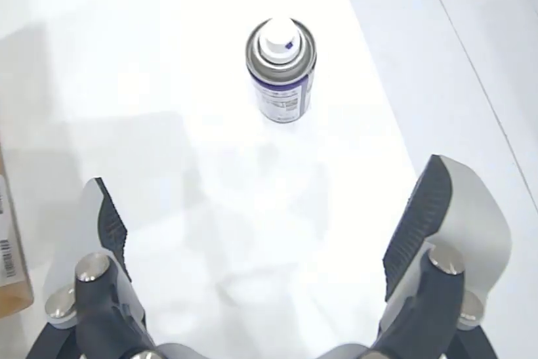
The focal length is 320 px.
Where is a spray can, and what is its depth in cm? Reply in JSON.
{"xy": [281, 68], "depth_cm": 18.1}
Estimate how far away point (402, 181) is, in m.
0.260
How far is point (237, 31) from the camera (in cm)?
28.8
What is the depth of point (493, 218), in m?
0.077
